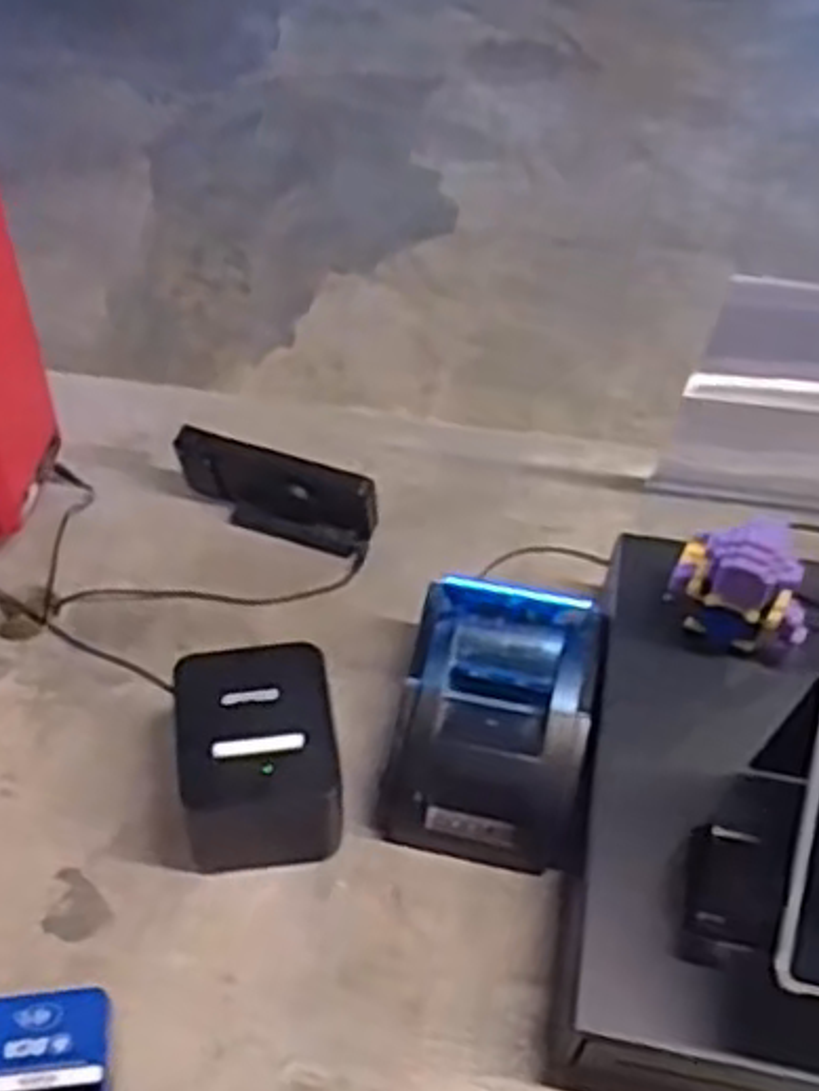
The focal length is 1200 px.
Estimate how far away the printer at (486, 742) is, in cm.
83.0
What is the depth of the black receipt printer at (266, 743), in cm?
82.4
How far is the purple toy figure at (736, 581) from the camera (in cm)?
77.1
